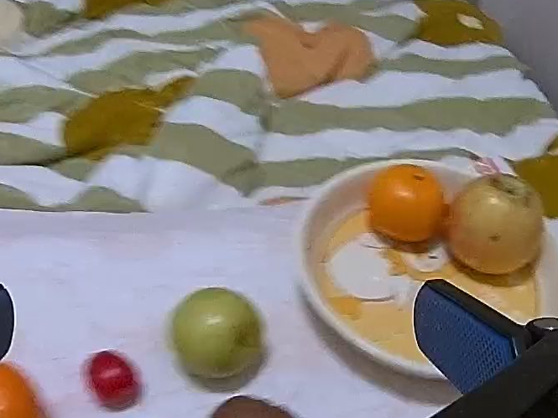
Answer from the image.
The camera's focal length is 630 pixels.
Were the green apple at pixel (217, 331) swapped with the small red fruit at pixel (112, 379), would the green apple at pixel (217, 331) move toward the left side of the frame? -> Yes
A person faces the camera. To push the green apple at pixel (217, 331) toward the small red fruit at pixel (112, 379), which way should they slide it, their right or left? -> Right
